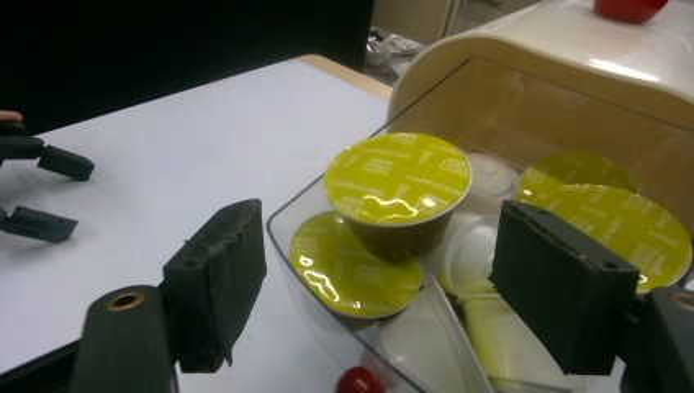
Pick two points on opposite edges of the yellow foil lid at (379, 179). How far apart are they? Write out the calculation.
Actual size ≈ 5.2 cm
Edge pixels: (324, 179), (470, 179)
Size in the image = 470 − 324 = 146 px
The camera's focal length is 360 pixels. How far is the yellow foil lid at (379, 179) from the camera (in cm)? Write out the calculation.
Depth = focal length × actual size / size in the image = 360 × 5.2 / 146 = 12.8 cm
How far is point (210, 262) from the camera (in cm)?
6.7
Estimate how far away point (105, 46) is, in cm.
80.6
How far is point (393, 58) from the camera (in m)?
1.837
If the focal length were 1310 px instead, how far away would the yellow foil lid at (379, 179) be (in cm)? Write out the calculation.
Depth = focal length × actual size / size in the image = 1310 × 5.2 / 146 = 46.7 cm
